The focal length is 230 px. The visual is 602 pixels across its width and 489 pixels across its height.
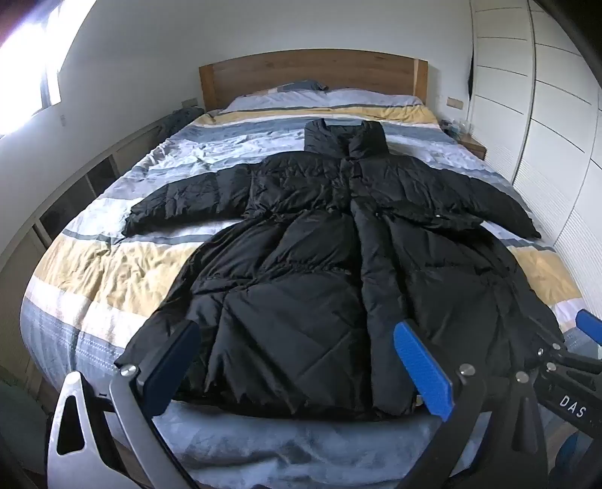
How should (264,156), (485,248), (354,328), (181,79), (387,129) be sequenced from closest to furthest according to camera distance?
(354,328)
(485,248)
(264,156)
(387,129)
(181,79)

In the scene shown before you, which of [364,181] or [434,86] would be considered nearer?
[364,181]

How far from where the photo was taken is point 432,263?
0.285 meters

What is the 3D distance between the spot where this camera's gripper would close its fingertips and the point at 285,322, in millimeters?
104

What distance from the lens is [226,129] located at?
1139 mm

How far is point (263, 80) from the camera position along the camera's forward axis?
1.439 meters

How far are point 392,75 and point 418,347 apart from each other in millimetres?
1975

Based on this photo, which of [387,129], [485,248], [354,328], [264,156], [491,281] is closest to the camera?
[354,328]

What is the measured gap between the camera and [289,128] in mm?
1013

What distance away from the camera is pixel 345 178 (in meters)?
0.540

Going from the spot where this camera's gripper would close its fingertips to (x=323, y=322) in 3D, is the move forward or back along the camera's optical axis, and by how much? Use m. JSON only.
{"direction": "forward", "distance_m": 0.090}

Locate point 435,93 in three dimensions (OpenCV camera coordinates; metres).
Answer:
(1.163, -1.354, 1.335)

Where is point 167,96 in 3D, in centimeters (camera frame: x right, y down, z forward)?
(-117.8, -141.5, 148.1)

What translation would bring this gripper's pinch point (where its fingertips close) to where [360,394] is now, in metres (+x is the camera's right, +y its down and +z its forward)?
(0.055, 0.087, 0.038)

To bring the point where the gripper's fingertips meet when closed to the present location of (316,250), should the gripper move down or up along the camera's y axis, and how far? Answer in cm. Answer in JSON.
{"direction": "up", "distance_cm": 3.9}

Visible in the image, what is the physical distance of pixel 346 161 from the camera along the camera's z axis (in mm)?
565

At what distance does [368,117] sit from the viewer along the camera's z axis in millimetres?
1207

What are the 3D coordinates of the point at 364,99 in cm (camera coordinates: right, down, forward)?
(43.9, -102.3, 124.7)

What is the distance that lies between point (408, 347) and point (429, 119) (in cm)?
159.4

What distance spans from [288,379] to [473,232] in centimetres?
40.2

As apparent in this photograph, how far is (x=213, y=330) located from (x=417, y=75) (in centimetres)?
205.3

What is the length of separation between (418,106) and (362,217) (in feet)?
4.646

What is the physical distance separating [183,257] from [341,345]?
0.337 metres

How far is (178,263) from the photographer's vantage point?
1.296 ft

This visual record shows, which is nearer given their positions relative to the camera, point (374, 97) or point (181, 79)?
point (374, 97)

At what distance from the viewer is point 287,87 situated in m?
1.415
